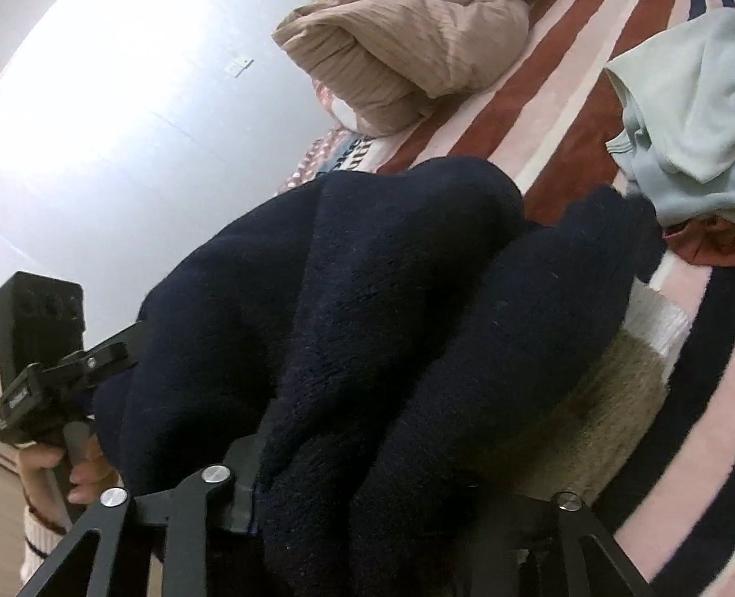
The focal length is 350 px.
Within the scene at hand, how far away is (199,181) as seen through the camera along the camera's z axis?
175.2cm

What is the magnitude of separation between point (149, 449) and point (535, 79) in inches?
21.03

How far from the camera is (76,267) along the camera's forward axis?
1.52 m

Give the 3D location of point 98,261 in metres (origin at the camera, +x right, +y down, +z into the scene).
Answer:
(-1.568, -0.250, 1.580)

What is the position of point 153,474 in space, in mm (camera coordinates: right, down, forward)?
(-76, 63, 95)

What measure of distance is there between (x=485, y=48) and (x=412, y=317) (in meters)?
0.50

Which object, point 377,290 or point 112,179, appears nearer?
point 377,290

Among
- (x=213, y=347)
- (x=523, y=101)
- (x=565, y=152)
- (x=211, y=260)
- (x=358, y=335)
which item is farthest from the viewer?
(x=523, y=101)

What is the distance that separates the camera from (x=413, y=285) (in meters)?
0.10

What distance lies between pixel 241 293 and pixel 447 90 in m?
0.45

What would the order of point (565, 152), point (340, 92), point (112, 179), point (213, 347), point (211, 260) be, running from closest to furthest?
1. point (213, 347)
2. point (211, 260)
3. point (565, 152)
4. point (340, 92)
5. point (112, 179)

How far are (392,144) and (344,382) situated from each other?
1.799 ft

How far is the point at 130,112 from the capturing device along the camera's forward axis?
144.6cm

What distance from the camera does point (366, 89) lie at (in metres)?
0.45

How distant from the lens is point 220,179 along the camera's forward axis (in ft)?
5.91

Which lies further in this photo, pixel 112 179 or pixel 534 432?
pixel 112 179

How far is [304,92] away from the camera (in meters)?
1.87

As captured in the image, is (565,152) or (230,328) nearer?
(230,328)

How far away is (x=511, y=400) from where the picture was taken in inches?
3.07

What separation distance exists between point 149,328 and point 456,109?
1.641ft

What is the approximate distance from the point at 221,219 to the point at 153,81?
1019 mm

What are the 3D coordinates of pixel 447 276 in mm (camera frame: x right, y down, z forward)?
(25, -7, 107)

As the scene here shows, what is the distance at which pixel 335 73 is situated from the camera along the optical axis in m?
0.42
